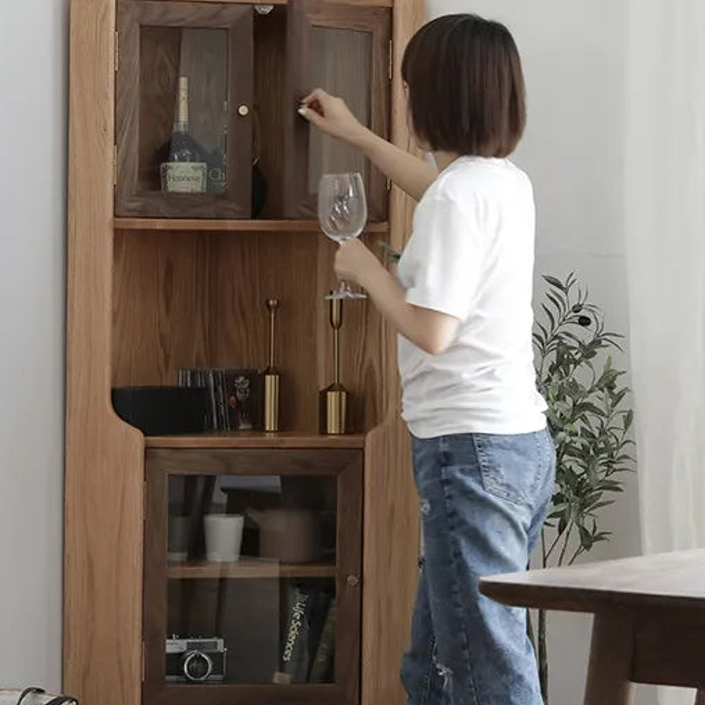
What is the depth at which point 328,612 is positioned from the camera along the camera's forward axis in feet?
20.5

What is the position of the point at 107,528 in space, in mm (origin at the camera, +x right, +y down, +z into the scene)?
(-491, 352, 6180)

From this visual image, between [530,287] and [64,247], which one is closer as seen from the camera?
[530,287]

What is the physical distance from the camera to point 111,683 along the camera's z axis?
614 centimetres

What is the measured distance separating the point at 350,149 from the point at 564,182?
0.45m

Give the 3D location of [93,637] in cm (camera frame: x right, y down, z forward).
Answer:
(-52, 57, 620)

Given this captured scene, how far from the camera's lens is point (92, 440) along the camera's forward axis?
6.21 metres

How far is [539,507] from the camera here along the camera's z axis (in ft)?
17.6

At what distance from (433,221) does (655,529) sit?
1060 mm

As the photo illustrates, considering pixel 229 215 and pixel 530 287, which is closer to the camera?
pixel 530 287

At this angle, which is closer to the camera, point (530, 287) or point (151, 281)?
point (530, 287)

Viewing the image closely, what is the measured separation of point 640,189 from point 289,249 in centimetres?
111

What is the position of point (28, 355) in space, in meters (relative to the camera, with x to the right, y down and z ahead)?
(-0.65, 0.01, 6.17)

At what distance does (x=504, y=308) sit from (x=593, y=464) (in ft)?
2.34

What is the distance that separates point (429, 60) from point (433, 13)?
4.25ft

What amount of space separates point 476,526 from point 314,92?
4.59 ft

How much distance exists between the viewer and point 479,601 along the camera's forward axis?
17.0 feet

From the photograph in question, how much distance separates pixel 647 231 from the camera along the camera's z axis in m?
5.98

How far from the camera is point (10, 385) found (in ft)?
20.0

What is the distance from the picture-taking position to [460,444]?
17.0ft

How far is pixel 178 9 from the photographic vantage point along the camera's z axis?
6.28 metres
